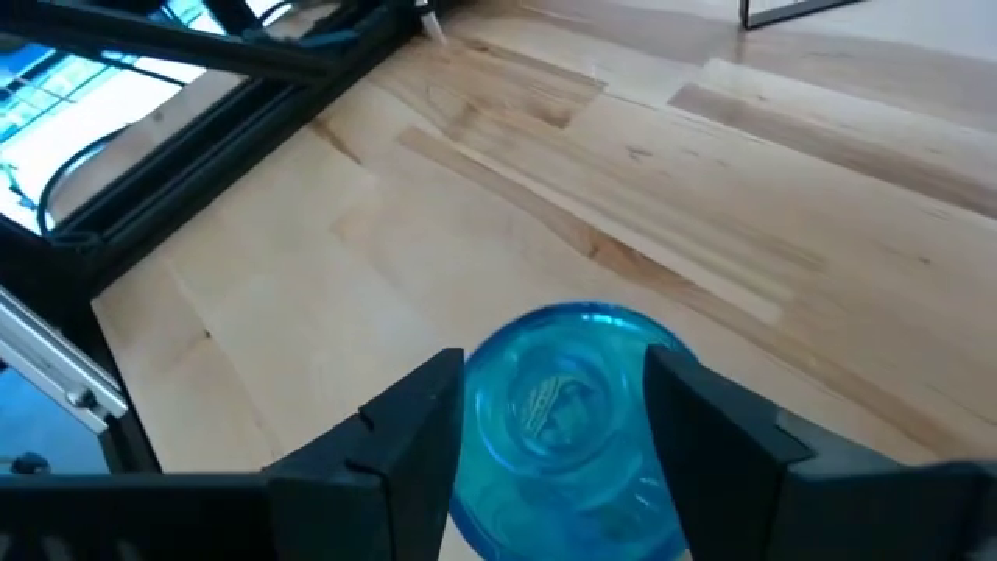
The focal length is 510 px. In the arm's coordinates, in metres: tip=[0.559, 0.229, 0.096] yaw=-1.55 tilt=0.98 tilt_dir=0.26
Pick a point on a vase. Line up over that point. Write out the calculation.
Vase: pixel (569, 429)
Spot straight below the gripper: (574, 393)
Gap right in the image: about -0.002 m
Gap up in the image: about -0.008 m
Image right, in the arm's axes = (cos(yaw), sin(yaw)) = (cos(-1.55), sin(-1.55)) = (0.021, -1.000)
Image up, in the arm's axes = (-sin(yaw), cos(yaw)) = (1.000, 0.021)
Move = gap right * image right + gap up * image up = -0.002 * (0.021, -1.000) + (-0.008) * (1.000, 0.021) = (-0.008, 0.002) m
Target = tip + move = (0.559, 0.229) + (-0.008, 0.002) = (0.551, 0.231) m
Distance to move = sqrt((-0.008)^2 + 0.002^2) = 0.008 m
Lined up to begin with (within 0.02 m)? 0.008 < 0.02, so yes
